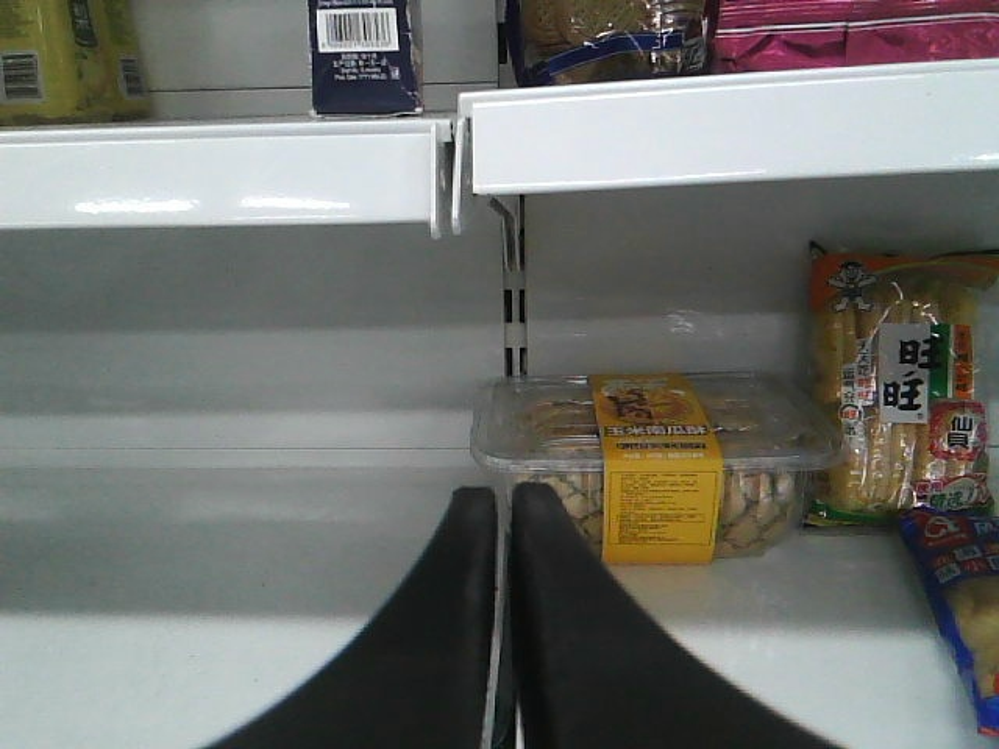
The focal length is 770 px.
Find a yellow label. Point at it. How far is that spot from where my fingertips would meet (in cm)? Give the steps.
Where the fingertips would meet: pixel (499, 542), depth ~ 12.0 cm
Yellow label: pixel (657, 467), depth ~ 49.1 cm
Ahead = object depth - fingertip depth = 49.1 - 12.0 = 37.1 cm
Right of the fingertips ~ 10.1 cm
Down from the fingertips ~ 4.4 cm
Total distance = sqrt(ahead**2 + right**2 + down**2) = sqrt(37.1**2 + 10.1**2 + 4.4**2) = 38.7 cm
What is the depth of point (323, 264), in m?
0.64
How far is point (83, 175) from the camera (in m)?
0.26
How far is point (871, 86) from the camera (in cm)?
23.2
